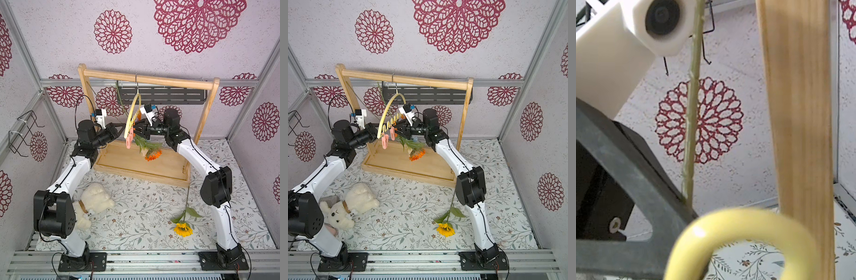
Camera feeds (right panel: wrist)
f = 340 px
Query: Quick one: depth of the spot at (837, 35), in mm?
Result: 600 mm
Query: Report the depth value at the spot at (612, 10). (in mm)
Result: 154 mm
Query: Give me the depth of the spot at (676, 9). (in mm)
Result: 161 mm
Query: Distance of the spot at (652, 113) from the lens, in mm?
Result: 615 mm
